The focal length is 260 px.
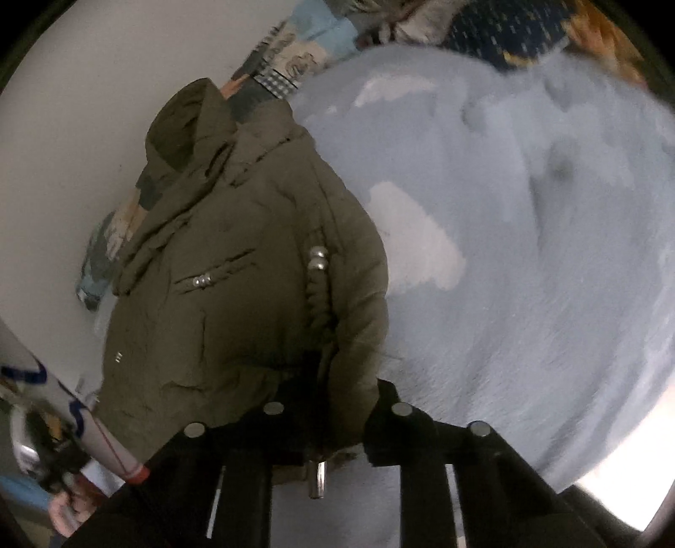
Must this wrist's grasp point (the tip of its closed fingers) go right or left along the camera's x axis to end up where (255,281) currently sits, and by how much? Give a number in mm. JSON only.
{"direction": "left", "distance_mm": 54}

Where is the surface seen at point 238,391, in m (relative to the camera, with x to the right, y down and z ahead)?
(-0.057, 0.061, 0.140)

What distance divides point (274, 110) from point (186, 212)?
0.660 feet

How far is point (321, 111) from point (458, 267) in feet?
1.25

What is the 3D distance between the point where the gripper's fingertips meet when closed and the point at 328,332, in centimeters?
1.6

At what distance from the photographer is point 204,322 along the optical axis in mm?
174

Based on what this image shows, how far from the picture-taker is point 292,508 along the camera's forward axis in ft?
0.40

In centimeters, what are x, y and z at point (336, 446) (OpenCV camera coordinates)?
(0.1, 6.4, 9.3)

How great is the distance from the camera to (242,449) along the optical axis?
0.198 ft

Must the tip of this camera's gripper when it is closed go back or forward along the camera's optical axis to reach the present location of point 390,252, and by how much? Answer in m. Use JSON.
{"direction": "forward", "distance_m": 0.029}

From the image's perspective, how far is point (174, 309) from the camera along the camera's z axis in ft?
0.68

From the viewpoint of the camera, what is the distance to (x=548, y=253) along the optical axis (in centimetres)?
10.6

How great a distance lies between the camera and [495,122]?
0.16 meters

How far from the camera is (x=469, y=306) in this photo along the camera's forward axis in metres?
0.12

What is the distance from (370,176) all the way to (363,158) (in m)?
0.03

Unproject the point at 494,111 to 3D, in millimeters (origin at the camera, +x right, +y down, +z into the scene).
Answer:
(153, -169, 164)

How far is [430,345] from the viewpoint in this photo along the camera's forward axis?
0.12 metres

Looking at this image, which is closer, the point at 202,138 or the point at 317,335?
the point at 317,335

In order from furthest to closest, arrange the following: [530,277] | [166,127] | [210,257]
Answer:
[166,127] > [210,257] > [530,277]

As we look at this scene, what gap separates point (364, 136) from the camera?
0.24m

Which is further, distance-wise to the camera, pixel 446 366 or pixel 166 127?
pixel 166 127

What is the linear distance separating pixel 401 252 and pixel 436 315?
0.153ft

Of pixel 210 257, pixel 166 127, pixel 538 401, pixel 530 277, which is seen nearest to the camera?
pixel 538 401

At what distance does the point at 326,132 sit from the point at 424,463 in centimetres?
35.9

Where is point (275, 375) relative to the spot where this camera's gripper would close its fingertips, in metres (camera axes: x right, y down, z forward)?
(-0.033, 0.011, 0.008)

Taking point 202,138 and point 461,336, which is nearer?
point 461,336

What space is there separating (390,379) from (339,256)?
0.237ft
